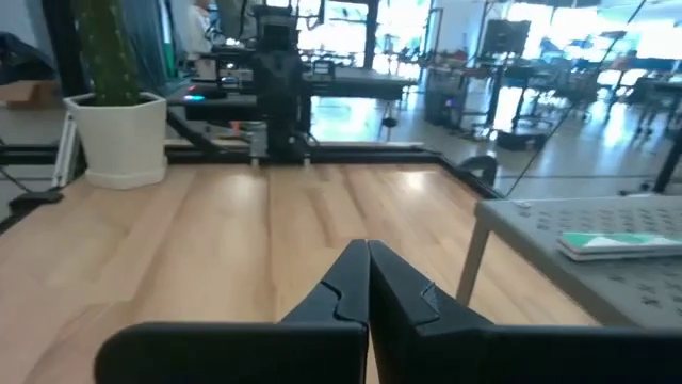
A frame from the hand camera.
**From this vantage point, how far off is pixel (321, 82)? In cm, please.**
57 centimeters.

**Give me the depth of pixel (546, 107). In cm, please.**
437 centimeters.

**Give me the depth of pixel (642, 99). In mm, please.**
4162 millimeters.

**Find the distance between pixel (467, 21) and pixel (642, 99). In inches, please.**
91 inches.

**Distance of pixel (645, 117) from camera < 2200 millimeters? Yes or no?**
No.

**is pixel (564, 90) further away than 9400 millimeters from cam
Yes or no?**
No.

